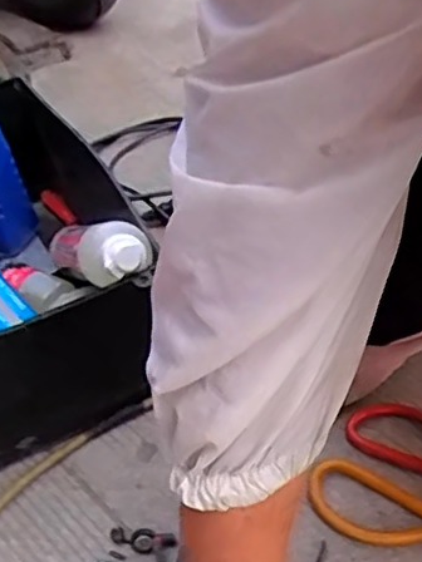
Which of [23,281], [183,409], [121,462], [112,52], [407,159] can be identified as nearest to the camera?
[407,159]

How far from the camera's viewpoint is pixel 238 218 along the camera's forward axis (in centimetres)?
28.1

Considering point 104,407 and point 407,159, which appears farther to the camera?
point 104,407

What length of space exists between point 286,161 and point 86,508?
34.4cm

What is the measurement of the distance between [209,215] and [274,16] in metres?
0.073

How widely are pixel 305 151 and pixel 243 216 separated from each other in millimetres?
33

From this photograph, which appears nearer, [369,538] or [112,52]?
[369,538]

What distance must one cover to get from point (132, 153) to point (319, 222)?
0.581m

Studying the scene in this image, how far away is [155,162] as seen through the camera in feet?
2.647

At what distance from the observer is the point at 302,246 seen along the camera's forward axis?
281 mm

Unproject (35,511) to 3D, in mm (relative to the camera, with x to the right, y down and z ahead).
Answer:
(-131, 172, 531)

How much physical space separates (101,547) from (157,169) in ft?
1.423

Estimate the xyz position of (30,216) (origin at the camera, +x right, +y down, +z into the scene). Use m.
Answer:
(-0.172, -0.059, 0.724)

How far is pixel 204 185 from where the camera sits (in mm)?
284

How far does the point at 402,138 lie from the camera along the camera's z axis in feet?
0.904

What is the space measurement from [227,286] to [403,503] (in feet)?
0.951

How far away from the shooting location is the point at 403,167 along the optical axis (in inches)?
11.11

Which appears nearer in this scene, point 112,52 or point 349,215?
point 349,215

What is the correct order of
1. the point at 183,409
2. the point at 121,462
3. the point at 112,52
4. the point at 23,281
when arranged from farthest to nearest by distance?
the point at 112,52
the point at 23,281
the point at 121,462
the point at 183,409

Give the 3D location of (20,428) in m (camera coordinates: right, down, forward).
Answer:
(-0.141, 0.110, 0.537)

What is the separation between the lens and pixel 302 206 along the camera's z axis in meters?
0.277

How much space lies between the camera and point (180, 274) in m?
0.298

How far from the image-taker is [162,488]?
52.3 centimetres
